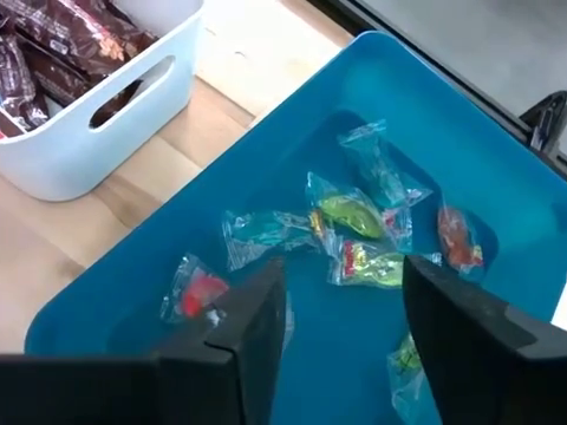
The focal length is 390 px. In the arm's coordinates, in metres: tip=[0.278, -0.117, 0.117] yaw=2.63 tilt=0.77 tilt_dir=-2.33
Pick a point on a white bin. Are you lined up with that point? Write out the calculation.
White bin: pixel (56, 161)
Where the gripper would land if lowered straight down: (285, 322)
Offset right in the picture ≈ -0.118 m
Offset up in the picture ≈ 0.063 m
Picture right, in the arm's axes = (cos(yaw), sin(yaw)) = (cos(2.63), sin(2.63)) = (-0.872, 0.490)
Picture up, in the arm's axes = (-sin(yaw), cos(yaw)) = (-0.490, -0.872)
Move = offset right × picture right + offset up × picture up = -0.118 × (-0.872, 0.490) + 0.063 × (-0.490, -0.872) = (0.072, -0.113) m
Target = tip + move = (0.278, -0.117) + (0.072, -0.113) = (0.350, -0.230) m
Distance to move = √(0.072² + (-0.113)²) = 0.134 m
Lined up (within 0.02 m)? 0.134 ≥ 0.02, so no
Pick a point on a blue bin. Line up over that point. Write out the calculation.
Blue bin: pixel (376, 83)
Where the gripper would land if lowered straight down: (285, 322)
Offset right in the picture ≈ 0.056 m
Offset up in the picture ≈ 0.164 m
Picture right, in the arm's axes = (cos(yaw), sin(yaw)) = (cos(2.63), sin(2.63)) = (-0.872, 0.490)
Picture up, in the arm's axes = (-sin(yaw), cos(yaw)) = (-0.490, -0.872)
Move = offset right × picture right + offset up × picture up = 0.056 × (-0.872, 0.490) + 0.164 × (-0.490, -0.872) = (-0.129, -0.116) m
Target = tip + move = (0.278, -0.117) + (-0.129, -0.116) = (0.149, -0.233) m
Distance to move = √((-0.129)² + (-0.116)²) = 0.173 m
Lined up to begin with (within 0.02 m)? 0.173 ≥ 0.02, so no
